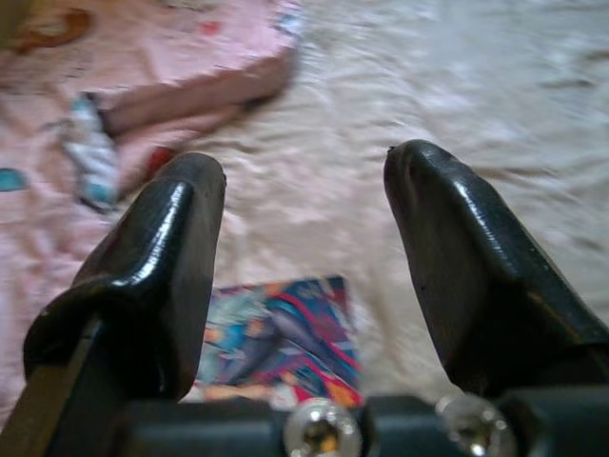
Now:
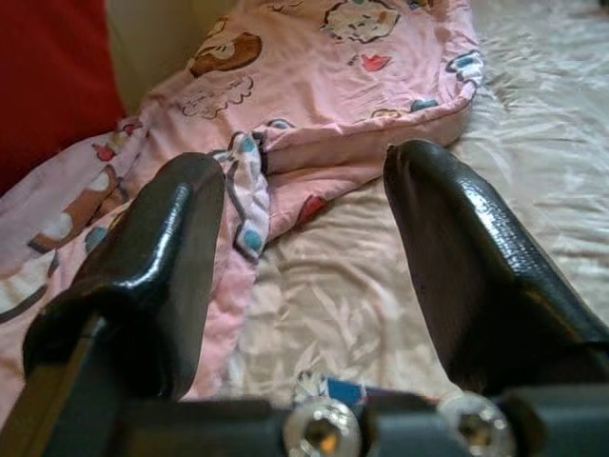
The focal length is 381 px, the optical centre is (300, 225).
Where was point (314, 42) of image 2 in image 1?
[148, 13]
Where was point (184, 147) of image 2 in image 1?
[17, 123]
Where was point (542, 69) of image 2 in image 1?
[354, 23]
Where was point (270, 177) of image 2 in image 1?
[115, 136]
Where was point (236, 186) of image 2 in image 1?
[74, 144]
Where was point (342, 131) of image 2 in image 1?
[178, 85]
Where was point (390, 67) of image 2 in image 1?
[225, 30]
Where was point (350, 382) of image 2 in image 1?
hidden
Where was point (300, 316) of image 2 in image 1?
hidden
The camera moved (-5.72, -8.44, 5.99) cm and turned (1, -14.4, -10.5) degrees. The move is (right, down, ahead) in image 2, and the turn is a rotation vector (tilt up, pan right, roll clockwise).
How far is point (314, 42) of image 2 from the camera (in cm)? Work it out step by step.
Same point in image 1: (148, 13)
Lens distortion: small
With the camera's turn undone = (148, 13) rotated by (-1, 14.4, 10.5) degrees = (288, 18)
Parallax in x = 288 - 314 = -26 px
Pixels from centre = 288 - 300 = -12 px
Depth = (focal length * move right - pixels from centre * move ahead) / parallax = (381 * (-5.72) - (-12) * 5.99) / (-26) = (-2179.32 - (-71.88)) / (-26) = -2107.44 / (-26) = 81.1 cm
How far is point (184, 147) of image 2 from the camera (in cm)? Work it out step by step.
Same point in image 1: (17, 123)
Lens distortion: small
With the camera's turn undone = (17, 123) rotated by (-1, 14.4, 10.5) degrees = (164, 107)
Parallax in y = 107 - 147 = -40 px
Pixels from centre = 107 - 225 = -118 px
Depth = (focal length * move down - pixels from centre * move ahead) / parallax = (381 * (-8.44) - (-118) * 5.99) / (-40) = (-3215.64 - (-706.82)) / (-40) = -2508.82 / (-40) = 62.7 cm
